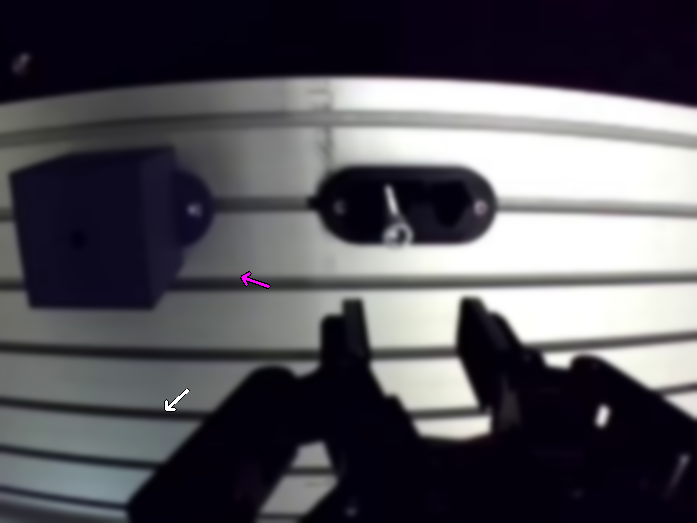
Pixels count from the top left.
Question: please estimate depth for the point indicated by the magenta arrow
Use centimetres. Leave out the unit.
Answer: 33.2

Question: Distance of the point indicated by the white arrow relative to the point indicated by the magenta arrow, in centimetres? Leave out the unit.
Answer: 11.8

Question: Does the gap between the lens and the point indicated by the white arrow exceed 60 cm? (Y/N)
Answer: N.

